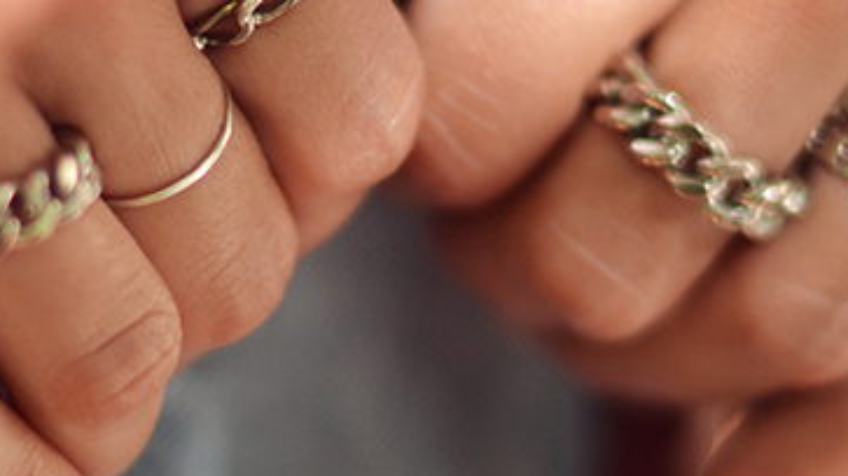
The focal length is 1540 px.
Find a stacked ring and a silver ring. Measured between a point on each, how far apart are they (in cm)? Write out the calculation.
Stacked ring: at (694, 155), depth: about 15.8 cm
Silver ring: at (1, 213), depth: about 12.5 cm
Gap in the image plane: about 6.6 cm
Depth gap = 15.8 - 12.5 = 3.3 cm
Total distance = sqrt(gap in the image plane^2 + depth gap^2) = sqrt(6.6^2 + 3.3^2) = 7.4 cm
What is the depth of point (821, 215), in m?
0.165
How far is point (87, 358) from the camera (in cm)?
13.3
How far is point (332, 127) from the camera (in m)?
0.140
